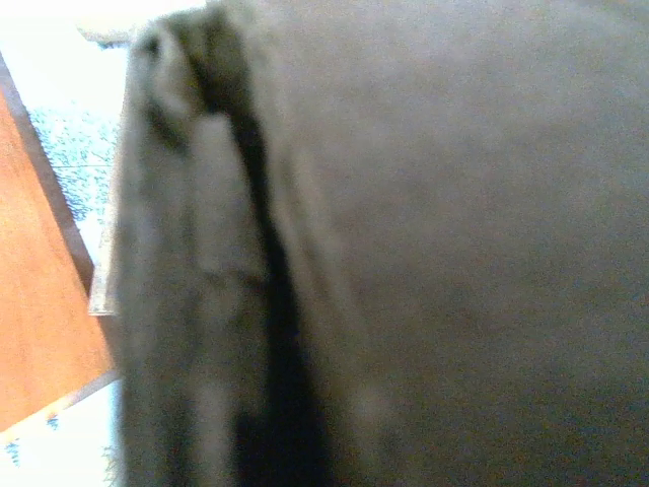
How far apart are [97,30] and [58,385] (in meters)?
0.179

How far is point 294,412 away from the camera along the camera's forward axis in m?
0.071

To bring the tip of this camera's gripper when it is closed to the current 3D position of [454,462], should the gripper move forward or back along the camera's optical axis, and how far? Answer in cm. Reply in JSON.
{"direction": "back", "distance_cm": 3.4}

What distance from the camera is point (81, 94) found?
21.7cm

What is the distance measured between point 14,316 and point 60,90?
0.129 m

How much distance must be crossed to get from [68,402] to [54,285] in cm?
4.9

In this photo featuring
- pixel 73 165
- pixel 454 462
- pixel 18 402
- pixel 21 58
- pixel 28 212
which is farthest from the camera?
pixel 21 58

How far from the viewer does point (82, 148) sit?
207mm

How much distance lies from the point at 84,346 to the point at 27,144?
0.110 metres

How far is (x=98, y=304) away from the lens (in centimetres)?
15.8

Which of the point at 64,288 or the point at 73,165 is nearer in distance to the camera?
the point at 64,288

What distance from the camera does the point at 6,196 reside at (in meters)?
0.180

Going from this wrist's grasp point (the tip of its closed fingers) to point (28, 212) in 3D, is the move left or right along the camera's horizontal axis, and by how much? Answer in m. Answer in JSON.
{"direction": "left", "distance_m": 0.138}

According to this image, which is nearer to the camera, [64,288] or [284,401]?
[284,401]

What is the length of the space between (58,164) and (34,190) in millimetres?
29

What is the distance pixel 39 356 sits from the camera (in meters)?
0.160

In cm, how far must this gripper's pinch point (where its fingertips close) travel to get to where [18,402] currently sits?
14.2

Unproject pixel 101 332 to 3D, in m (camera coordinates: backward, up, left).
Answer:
(-0.162, -0.036, 0.093)

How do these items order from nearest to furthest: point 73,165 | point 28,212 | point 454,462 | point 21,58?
point 454,462 → point 28,212 → point 73,165 → point 21,58

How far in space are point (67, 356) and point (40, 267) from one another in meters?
0.042

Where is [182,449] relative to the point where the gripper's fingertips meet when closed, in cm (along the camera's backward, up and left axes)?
(3.4, 0.3, 2.4)

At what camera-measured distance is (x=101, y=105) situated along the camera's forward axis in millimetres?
214

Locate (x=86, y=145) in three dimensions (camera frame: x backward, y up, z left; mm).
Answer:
(-207, 52, 128)

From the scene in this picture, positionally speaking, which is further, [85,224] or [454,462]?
[85,224]

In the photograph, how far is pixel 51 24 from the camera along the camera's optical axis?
0.232 meters

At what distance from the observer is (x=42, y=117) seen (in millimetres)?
213

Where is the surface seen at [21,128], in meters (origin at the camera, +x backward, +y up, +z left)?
(-0.199, 0.059, 0.156)
